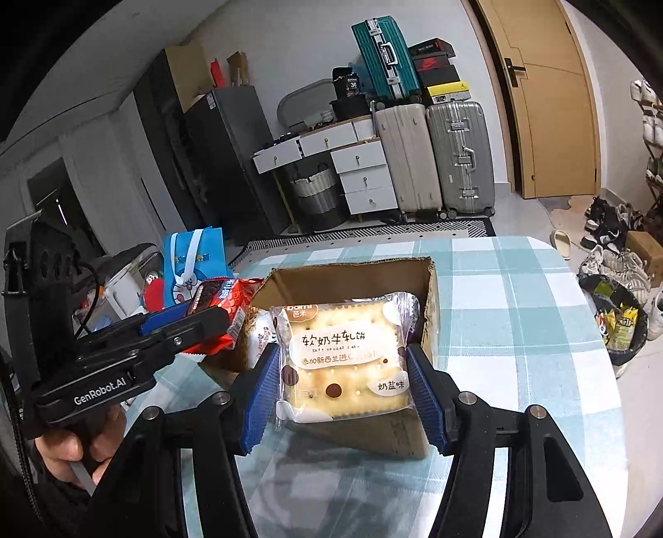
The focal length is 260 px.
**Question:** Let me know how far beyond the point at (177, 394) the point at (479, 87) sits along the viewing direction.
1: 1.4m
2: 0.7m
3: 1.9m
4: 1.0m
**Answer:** 4

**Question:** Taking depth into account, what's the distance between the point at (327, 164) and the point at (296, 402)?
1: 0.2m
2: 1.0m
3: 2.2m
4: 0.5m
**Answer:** 3

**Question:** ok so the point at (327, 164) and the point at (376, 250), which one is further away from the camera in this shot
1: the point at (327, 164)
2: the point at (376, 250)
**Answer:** 1

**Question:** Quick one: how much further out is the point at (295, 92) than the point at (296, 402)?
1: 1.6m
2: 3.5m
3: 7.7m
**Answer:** 1

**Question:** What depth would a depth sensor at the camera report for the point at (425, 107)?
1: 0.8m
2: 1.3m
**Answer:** 2

